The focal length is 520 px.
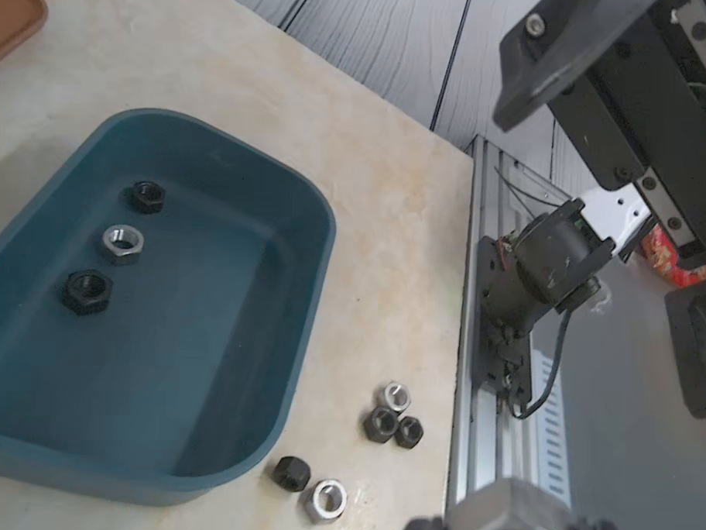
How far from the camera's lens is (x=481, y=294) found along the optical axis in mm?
550

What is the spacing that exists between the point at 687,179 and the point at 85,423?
1.126 ft

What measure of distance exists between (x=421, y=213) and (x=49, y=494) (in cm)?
39.0

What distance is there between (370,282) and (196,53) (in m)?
0.279

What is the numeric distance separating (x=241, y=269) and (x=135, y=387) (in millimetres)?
113

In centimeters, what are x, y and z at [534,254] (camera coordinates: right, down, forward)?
(17.4, -0.8, 47.3)

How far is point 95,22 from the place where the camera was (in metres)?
0.531

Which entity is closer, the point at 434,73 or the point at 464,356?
the point at 464,356

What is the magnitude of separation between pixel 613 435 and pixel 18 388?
51.1 cm

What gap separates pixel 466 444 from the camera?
1.478ft

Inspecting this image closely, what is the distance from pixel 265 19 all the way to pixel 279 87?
161mm

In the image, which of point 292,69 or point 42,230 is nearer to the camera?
point 42,230

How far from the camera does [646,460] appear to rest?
21.07 inches

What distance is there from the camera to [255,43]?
627mm

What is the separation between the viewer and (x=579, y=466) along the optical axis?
490 millimetres

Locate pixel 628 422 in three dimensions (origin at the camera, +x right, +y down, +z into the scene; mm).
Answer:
(320, 175, 557)

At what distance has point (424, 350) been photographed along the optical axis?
488 mm

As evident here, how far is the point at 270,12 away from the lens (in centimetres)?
70.8

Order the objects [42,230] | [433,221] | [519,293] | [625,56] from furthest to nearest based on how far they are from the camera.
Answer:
1. [433,221]
2. [519,293]
3. [42,230]
4. [625,56]

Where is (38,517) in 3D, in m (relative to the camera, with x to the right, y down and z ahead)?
(-0.151, 0.118, 0.321)

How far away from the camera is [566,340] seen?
58.7cm

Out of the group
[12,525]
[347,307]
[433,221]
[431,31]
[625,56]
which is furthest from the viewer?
[431,31]

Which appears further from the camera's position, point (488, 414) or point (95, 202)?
point (488, 414)
